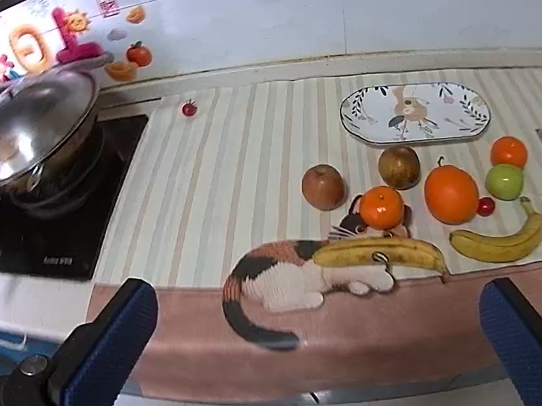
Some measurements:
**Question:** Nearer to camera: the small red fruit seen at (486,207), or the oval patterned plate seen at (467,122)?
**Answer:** The small red fruit

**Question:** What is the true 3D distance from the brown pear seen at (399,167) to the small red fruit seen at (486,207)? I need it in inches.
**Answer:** Approx. 5.9 inches

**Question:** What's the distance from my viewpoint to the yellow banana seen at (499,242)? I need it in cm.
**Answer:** Approx. 50.0 centimeters

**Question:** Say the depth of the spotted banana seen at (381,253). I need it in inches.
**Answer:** Approx. 20.3 inches

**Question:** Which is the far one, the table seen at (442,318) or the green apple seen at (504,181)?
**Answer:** The green apple

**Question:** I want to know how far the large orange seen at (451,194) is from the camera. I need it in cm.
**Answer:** Approx. 53.0 centimeters

